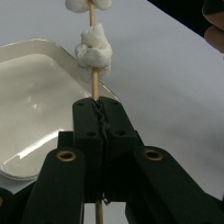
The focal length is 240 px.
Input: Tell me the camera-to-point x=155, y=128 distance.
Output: About 28.6 cm.
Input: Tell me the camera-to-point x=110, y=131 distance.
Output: About 8.1 cm.
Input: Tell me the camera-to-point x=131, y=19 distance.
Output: About 47.1 cm.
